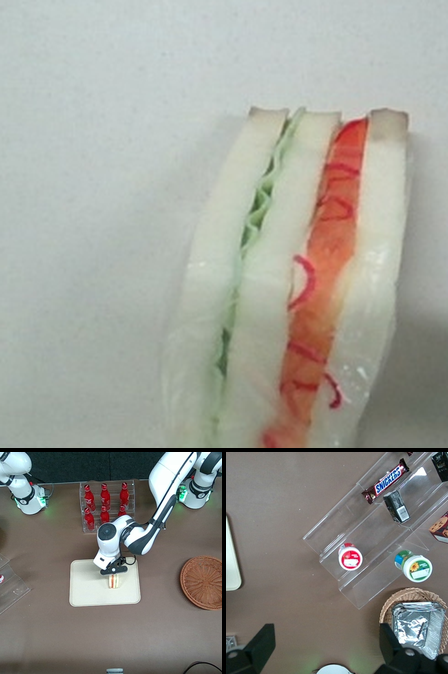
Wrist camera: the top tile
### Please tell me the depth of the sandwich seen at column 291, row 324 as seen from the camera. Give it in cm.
14.0

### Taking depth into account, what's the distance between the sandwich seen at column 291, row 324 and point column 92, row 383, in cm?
11.0

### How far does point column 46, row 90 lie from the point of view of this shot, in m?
0.228

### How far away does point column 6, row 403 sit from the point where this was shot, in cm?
23.5

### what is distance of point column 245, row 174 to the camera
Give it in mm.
171

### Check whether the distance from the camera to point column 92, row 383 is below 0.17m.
No

